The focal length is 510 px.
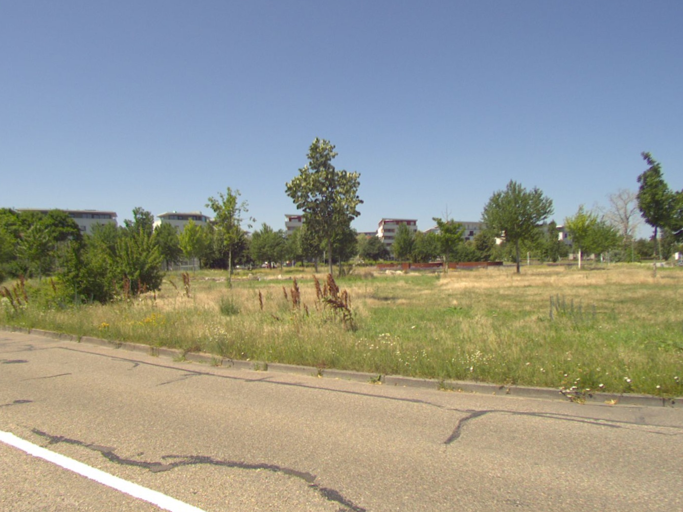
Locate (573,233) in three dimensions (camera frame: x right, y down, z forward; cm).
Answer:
(2365, -224, 5519)

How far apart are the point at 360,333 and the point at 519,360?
3.43 metres

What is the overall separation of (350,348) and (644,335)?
499 centimetres

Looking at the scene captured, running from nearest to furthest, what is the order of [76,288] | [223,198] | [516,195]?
[76,288], [223,198], [516,195]

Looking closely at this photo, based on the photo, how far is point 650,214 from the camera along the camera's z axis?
2789cm

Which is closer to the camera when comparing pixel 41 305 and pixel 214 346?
pixel 214 346

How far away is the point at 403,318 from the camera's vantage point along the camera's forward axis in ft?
42.7

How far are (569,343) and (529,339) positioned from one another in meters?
0.62

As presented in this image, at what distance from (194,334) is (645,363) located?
765 cm

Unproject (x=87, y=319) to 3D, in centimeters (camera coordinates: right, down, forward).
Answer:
(-722, 175, 1379)

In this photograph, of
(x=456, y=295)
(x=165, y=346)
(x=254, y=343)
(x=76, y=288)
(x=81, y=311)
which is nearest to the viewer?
(x=254, y=343)

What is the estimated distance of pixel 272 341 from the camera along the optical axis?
365 inches

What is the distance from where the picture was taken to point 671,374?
626 centimetres

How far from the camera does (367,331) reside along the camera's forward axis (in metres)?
10.8

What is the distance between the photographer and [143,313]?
45.4 feet

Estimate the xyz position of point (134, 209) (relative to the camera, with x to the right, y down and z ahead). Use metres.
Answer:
(-27.81, -6.02, 66.08)

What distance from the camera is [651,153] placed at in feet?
94.6

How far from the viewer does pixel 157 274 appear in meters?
20.8

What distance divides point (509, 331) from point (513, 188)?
33.7 m

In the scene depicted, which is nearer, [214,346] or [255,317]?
[214,346]

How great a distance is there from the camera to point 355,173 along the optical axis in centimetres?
1863

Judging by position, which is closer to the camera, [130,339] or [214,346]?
[214,346]

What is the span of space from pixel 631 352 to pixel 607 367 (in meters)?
1.96
